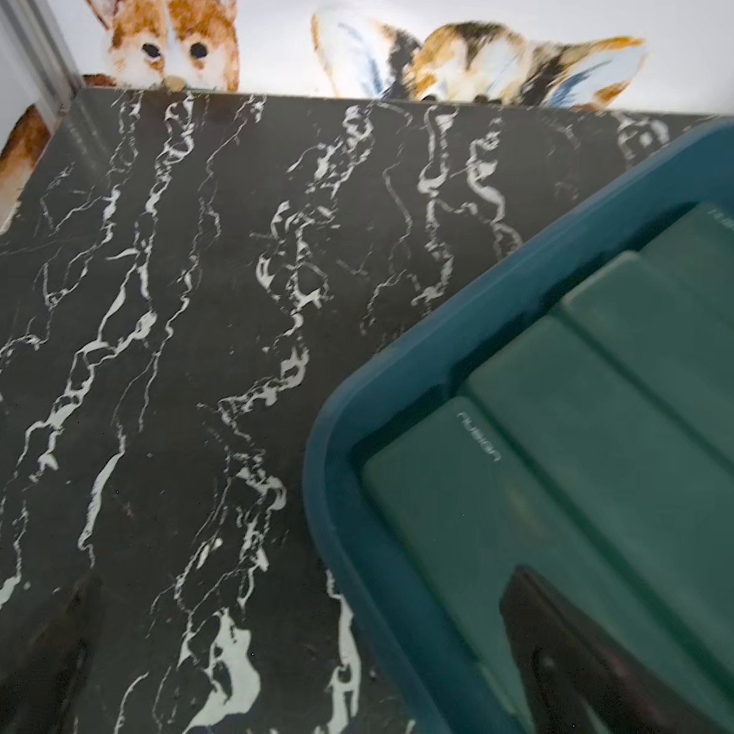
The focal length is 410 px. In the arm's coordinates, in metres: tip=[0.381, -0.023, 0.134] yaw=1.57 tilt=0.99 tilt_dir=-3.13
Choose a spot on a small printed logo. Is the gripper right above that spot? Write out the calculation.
Small printed logo: at (467, 421)
Spot straight below the gripper: (314, 600)
Error right in the picture ≈ 0.077 m
Error up in the picture ≈ 0.072 m
Picture right, in the arm's axes = (cos(yaw), sin(yaw)) = (cos(1.57), sin(1.57)) = (0.001, 1.000)
Picture up, in the arm's axes = (-sin(yaw), cos(yaw)) = (-1.000, 0.001)
Move = error right × picture right + error up × picture up = 0.077 × (0.001, 1.000) + 0.072 × (-1.000, 0.001) = (-0.072, 0.077) m
Goal = tip + move = (0.381, -0.023) + (-0.072, 0.077) = (0.309, 0.054) m
Length of the move = √((-0.072)² + 0.077²) = 0.105 m
Lined up (within 0.02 m)? 0.105 ≥ 0.02, so no
